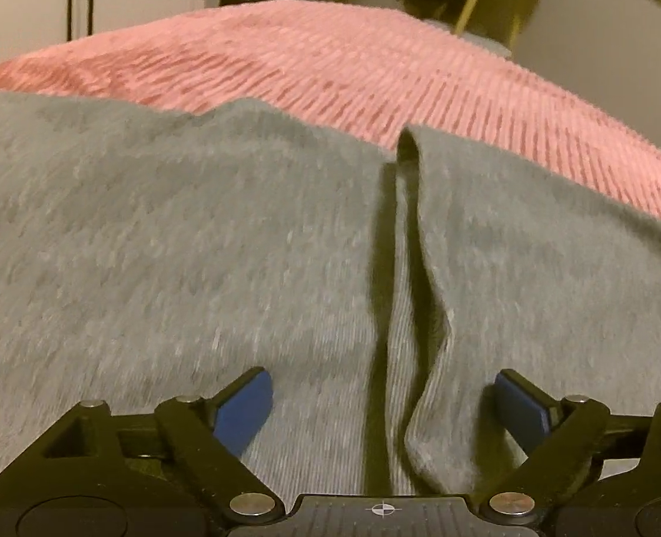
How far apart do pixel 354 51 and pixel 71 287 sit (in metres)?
0.329

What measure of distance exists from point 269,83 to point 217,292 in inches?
7.19

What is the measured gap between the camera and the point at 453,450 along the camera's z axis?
0.448 feet

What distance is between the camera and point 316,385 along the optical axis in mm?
160

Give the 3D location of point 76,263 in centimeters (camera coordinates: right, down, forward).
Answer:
(-11.3, -0.2, 17.3)

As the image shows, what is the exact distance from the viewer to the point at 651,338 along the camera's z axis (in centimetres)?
19.8

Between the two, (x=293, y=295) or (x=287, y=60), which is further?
(x=287, y=60)

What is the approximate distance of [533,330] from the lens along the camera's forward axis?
7.38 inches

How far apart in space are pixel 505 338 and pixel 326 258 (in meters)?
0.087

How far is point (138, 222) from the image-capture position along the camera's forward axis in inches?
7.66

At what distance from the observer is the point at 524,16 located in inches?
59.82

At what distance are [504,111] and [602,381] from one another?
27.2 centimetres

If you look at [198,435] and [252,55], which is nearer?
[198,435]

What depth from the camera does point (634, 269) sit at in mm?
234

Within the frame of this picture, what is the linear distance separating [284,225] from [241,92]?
0.415 ft

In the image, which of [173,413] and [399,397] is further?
[399,397]

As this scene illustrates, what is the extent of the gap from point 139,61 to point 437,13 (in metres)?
1.613

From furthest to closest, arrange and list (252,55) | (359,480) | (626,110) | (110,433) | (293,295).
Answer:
1. (626,110)
2. (252,55)
3. (293,295)
4. (359,480)
5. (110,433)

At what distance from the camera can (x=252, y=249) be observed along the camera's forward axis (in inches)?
7.79

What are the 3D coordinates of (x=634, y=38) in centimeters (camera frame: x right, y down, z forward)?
(117.1, -92.7, 127.1)

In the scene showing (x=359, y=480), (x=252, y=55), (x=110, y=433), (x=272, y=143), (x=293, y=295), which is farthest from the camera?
(x=252, y=55)

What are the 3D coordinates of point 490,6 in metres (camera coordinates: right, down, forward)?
(0.629, -1.091, 1.512)

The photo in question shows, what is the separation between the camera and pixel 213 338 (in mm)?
165
